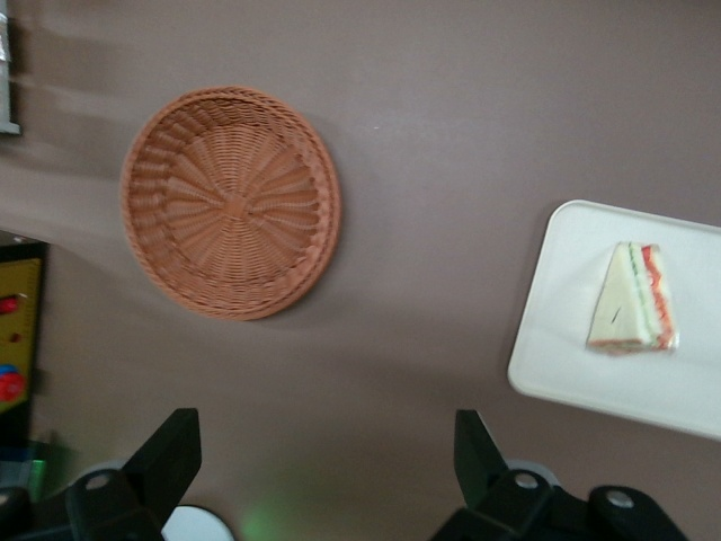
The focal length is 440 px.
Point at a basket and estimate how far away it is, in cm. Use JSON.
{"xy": [230, 202], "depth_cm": 59.4}
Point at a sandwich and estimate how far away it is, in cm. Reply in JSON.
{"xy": [633, 298], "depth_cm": 50.1}
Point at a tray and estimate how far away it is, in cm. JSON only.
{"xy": [562, 373], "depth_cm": 58.7}
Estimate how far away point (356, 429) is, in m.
0.64
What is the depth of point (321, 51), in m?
0.56
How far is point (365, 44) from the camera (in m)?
0.56
